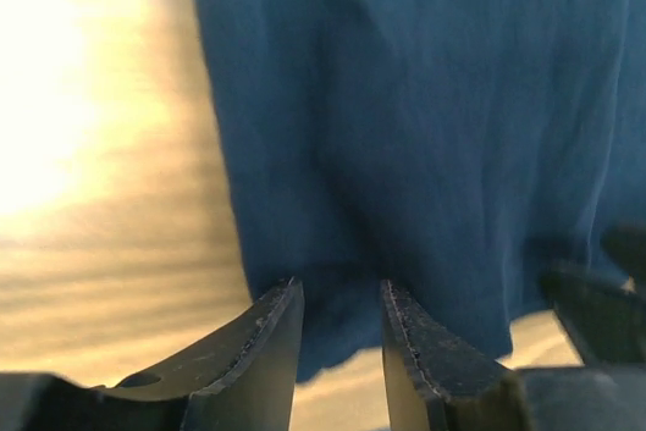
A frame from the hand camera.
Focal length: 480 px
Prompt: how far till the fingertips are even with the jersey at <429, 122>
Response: Around 4.5 cm

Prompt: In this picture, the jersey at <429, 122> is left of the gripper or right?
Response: Right

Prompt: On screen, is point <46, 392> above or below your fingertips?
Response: Below

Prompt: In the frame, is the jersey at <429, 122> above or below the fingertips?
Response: Above

